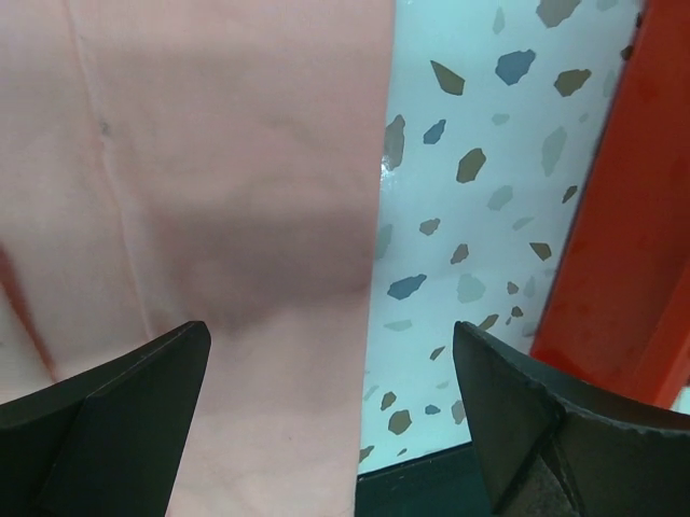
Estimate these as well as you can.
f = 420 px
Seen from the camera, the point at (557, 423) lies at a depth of 7.6 cm.
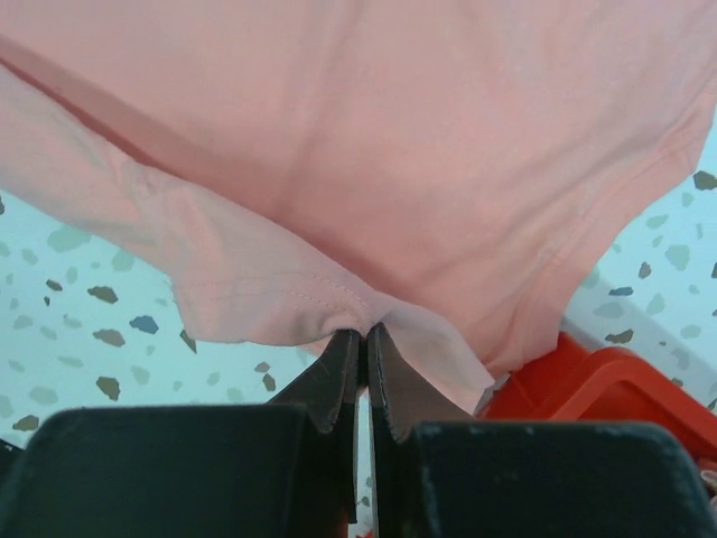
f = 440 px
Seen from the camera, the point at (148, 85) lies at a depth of 25.0 cm.
